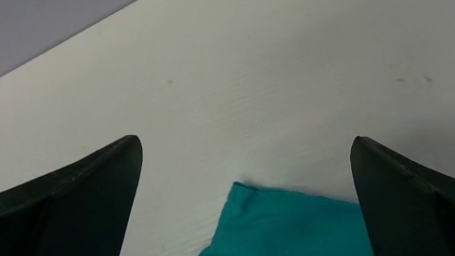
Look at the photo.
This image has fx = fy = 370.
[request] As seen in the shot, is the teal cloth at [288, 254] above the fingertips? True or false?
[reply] False
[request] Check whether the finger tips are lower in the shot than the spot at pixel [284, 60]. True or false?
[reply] True
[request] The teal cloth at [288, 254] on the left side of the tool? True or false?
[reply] False
